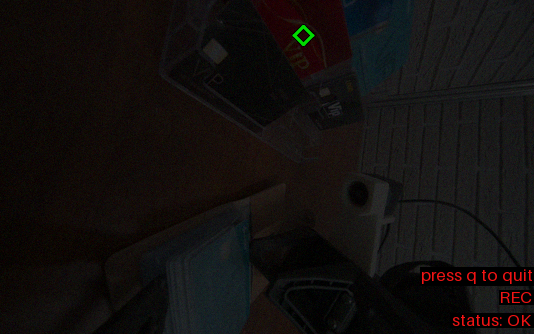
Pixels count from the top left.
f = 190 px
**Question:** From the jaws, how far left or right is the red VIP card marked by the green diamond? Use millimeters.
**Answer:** Right: 29mm

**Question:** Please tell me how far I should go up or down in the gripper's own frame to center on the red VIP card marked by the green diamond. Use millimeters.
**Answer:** Up: 108mm

